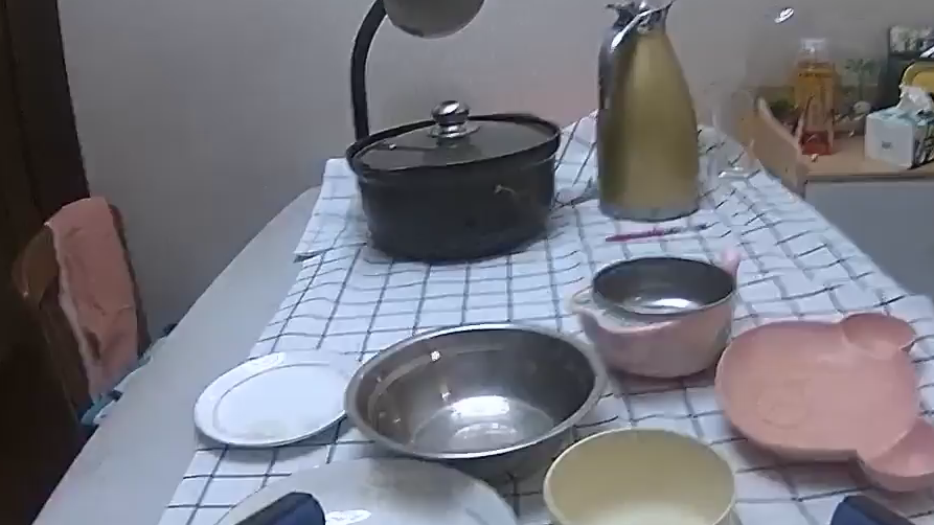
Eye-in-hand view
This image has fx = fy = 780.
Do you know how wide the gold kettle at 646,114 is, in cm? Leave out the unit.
12.6
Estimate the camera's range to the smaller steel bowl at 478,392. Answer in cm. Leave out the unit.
62.5
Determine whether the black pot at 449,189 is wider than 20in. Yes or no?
No
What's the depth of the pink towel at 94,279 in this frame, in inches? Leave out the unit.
46.9
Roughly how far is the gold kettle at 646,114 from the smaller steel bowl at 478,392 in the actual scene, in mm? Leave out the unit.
493
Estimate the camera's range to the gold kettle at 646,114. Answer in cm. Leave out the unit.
96.3
